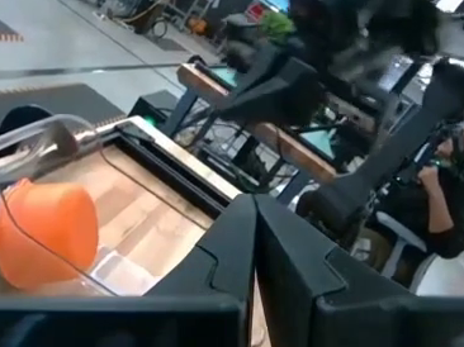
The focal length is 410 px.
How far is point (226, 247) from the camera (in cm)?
7.3
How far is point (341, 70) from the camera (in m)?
0.334
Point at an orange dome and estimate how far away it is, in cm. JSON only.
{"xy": [46, 233], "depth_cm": 31.1}
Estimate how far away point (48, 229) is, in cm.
31.2
